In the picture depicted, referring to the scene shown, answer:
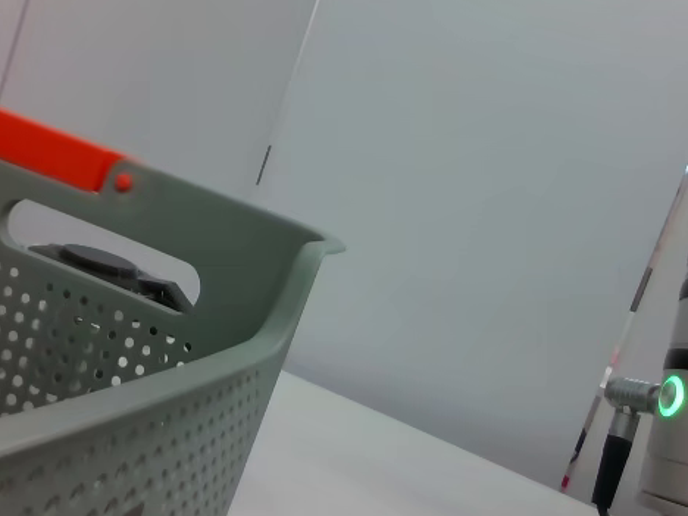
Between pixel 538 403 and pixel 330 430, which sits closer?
pixel 330 430

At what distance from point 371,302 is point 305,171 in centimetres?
15.2

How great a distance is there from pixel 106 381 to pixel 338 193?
0.51 m

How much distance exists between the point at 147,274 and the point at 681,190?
0.52 meters

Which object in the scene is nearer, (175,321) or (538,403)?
(175,321)

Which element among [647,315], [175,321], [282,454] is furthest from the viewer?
[647,315]

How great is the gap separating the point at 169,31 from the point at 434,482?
1.738 feet

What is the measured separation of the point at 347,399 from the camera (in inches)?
33.94

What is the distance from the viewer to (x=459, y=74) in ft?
2.89

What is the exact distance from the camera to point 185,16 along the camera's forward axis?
0.92 m

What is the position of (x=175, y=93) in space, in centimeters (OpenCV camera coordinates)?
(-17.6, -17.2, 93.4)

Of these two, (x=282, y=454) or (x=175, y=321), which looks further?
(x=282, y=454)

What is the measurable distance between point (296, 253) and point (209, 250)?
0.05 metres

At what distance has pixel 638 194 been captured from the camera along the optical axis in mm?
848

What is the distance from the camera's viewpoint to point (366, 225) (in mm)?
912

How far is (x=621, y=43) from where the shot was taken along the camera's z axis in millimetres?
843

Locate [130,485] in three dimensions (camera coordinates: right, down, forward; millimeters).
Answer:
(-60, 64, 252)

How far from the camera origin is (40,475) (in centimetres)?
20.4

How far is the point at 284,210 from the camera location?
0.93 m

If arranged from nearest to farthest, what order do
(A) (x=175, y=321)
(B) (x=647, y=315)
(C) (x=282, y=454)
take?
(A) (x=175, y=321) → (C) (x=282, y=454) → (B) (x=647, y=315)

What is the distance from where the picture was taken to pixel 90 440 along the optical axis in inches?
8.57

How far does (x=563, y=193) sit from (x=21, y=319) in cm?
56.2

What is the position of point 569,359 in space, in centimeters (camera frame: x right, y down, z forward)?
(21.8, 9.8, 87.3)
